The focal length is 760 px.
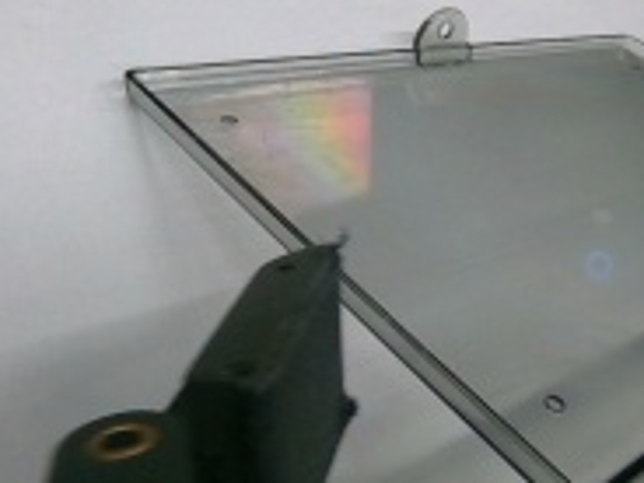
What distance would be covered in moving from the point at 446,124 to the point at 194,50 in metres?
0.064

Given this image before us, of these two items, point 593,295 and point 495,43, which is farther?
point 495,43

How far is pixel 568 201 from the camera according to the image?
196 mm

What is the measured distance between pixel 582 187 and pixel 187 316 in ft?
0.385

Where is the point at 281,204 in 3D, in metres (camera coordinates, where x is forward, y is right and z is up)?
(0.162, -0.008, 0.008)

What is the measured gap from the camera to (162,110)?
164mm

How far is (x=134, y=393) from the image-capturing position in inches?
4.97

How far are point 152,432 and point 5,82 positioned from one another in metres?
0.113

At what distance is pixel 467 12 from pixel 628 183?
0.076 metres

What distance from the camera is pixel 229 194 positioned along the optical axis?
0.159 m

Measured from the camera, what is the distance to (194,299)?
0.141 metres

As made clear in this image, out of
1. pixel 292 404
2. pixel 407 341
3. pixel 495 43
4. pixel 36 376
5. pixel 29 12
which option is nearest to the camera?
pixel 292 404

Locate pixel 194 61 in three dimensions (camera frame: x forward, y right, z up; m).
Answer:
(0.181, -0.028, 0.041)

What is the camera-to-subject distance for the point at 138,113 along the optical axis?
165 millimetres

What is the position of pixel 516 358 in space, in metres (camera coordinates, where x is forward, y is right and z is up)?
(0.155, 0.041, -0.025)

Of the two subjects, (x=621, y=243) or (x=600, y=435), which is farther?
(x=621, y=243)

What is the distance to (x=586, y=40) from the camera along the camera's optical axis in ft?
0.845

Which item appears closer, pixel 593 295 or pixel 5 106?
pixel 5 106

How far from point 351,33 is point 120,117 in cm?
7.4

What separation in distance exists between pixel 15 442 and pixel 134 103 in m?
0.076

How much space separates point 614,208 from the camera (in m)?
0.200

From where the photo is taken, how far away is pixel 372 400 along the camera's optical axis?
5.43 inches

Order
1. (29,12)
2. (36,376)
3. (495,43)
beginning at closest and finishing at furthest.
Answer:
(36,376)
(29,12)
(495,43)
